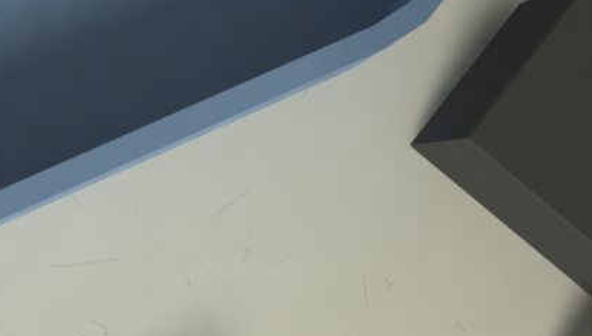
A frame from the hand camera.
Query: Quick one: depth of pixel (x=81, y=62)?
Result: 10.7 inches
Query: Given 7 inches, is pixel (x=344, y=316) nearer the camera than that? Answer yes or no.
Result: no
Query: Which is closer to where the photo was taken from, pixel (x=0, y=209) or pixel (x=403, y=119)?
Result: pixel (x=0, y=209)
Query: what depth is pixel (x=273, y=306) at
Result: 11.0 inches
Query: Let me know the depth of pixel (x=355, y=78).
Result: 11.2 inches
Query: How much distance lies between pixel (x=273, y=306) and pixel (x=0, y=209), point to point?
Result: 3.6 inches
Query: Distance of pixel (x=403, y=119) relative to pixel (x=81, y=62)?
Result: 3.9 inches
